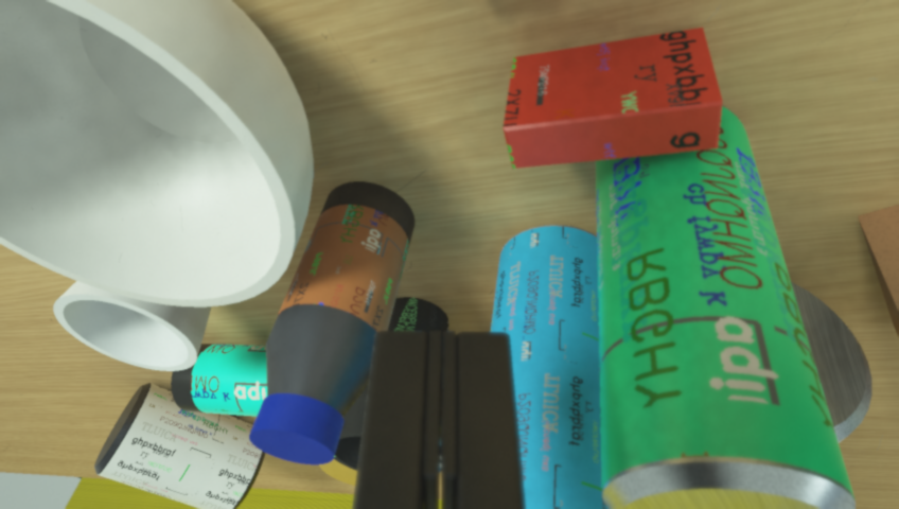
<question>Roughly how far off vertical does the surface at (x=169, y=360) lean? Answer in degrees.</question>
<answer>9°</answer>
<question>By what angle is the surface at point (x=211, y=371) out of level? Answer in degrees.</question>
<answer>73°</answer>
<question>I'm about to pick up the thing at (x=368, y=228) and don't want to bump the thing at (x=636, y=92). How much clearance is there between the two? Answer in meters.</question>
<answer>0.075 m</answer>
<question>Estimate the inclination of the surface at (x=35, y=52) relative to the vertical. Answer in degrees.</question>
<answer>39°</answer>
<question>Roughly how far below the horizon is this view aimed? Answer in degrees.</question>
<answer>40°</answer>
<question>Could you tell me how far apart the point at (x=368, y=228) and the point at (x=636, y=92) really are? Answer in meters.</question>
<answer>0.119 m</answer>
